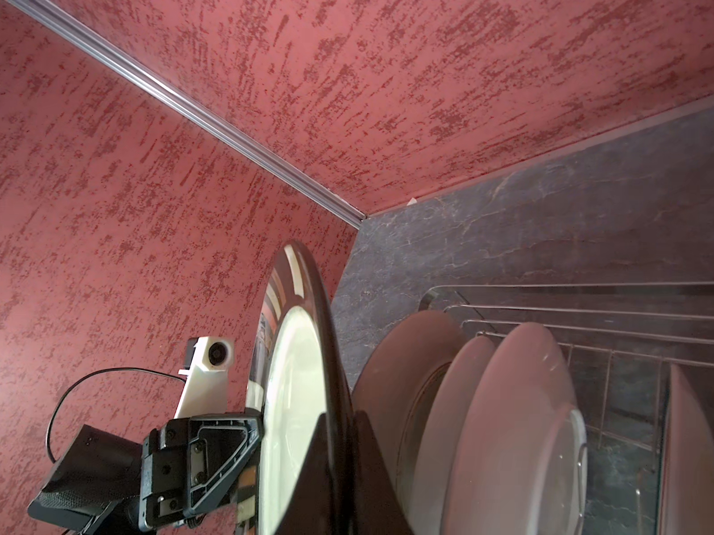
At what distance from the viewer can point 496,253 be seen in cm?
44.2

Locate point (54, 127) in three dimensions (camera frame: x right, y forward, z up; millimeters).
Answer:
(-606, 556, 262)

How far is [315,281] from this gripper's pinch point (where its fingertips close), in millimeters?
46

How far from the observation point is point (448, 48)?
368 millimetres

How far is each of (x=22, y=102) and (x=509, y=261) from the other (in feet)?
2.974

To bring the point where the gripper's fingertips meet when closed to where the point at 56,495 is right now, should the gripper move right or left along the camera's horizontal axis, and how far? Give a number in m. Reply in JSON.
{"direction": "left", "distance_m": 0.242}

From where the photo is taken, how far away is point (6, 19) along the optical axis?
0.522 m

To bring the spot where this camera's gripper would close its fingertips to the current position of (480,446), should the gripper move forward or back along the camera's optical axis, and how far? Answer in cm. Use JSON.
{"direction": "forward", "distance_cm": 5.3}

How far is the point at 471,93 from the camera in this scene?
0.413 meters

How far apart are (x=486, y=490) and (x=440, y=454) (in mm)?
52

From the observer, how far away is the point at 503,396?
161 mm

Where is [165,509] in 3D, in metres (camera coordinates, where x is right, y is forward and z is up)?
(-0.145, 0.221, -0.171)

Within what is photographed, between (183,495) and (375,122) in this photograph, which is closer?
(183,495)

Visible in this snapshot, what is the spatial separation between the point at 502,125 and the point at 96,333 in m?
0.819

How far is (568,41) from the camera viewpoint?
12.69 inches

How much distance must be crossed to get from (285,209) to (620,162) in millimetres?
663

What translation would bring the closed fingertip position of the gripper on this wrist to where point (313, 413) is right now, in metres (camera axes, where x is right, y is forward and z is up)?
(-0.016, 0.060, -0.022)

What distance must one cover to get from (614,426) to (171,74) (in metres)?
0.861

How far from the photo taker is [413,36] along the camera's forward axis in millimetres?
367

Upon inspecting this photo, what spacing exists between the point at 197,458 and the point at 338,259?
26.26 inches

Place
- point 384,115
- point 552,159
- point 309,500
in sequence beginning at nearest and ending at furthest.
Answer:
point 309,500, point 552,159, point 384,115

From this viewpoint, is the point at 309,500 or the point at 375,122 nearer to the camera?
the point at 309,500

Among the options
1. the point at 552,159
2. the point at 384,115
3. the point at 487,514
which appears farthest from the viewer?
the point at 384,115

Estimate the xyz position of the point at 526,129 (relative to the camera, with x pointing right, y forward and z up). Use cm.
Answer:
(24.0, 44.1, 18.4)

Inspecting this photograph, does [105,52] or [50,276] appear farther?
[105,52]

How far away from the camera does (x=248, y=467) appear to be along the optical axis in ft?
0.756

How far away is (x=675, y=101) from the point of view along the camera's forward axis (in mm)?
340
